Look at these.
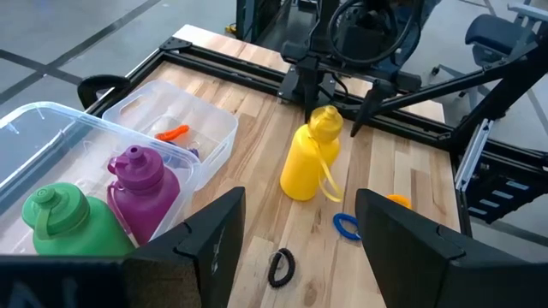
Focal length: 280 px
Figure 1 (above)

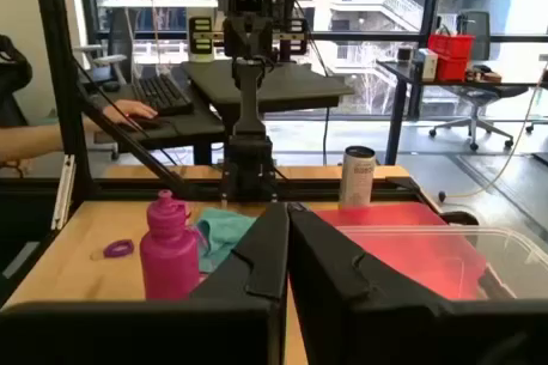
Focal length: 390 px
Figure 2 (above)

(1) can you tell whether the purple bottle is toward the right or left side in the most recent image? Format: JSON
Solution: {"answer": "left"}
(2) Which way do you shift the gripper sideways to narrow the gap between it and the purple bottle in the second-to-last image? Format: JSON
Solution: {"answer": "left"}
